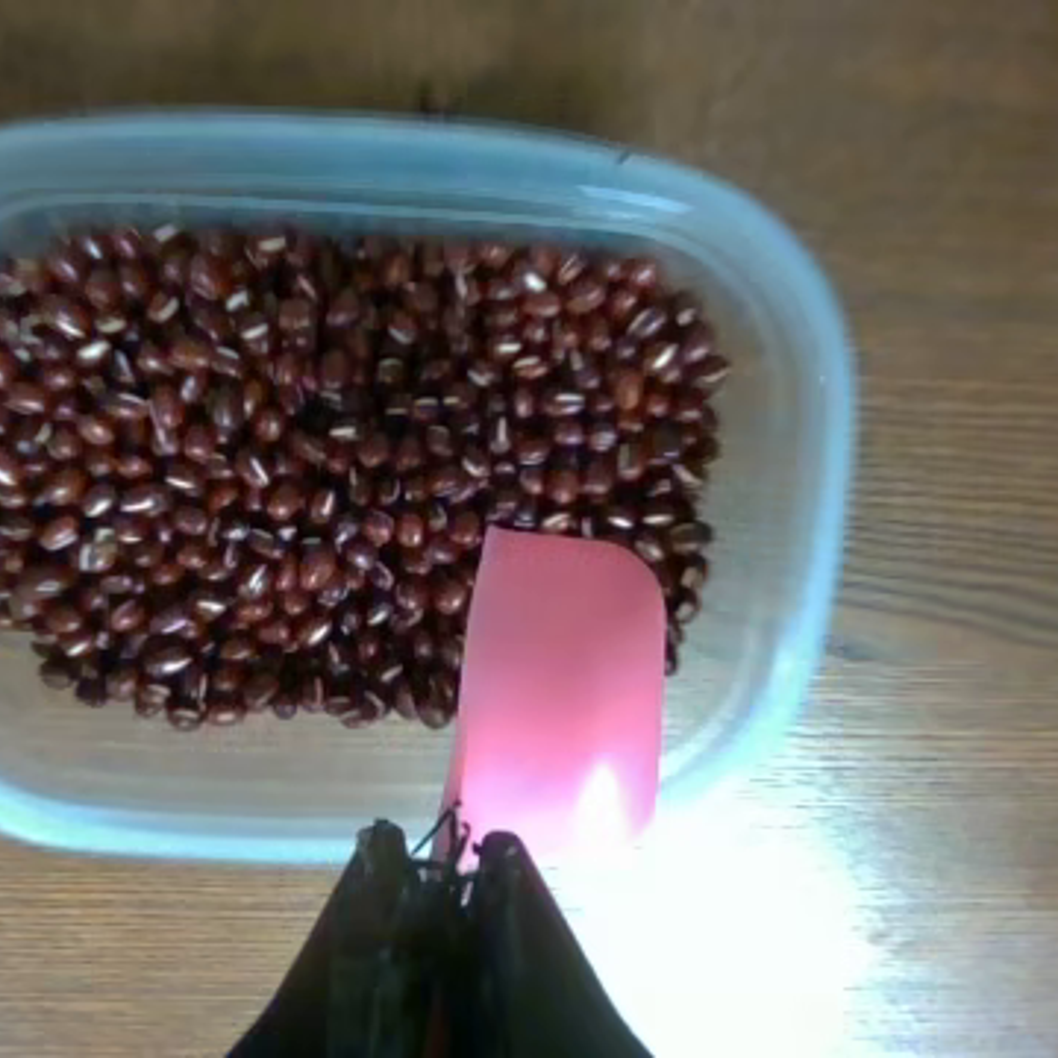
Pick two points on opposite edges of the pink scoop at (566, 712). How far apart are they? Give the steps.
Physical span ≈ 2.4 cm
Opposite edges: (459, 693), (662, 730)
Apparent span = √((662 − 459)² + (730 − 693)²) = 206 px
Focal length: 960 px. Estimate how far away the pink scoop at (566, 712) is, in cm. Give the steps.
Depth = focal length × physical span / apparent span = 960 × 2.4 / 206 = 11.2 cm
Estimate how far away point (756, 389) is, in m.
0.16
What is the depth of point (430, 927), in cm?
8.0
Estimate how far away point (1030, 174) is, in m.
0.22
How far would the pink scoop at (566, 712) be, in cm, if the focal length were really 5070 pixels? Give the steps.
Depth = focal length × physical span / apparent span = 5070 × 2.4 / 206 = 59.1 cm
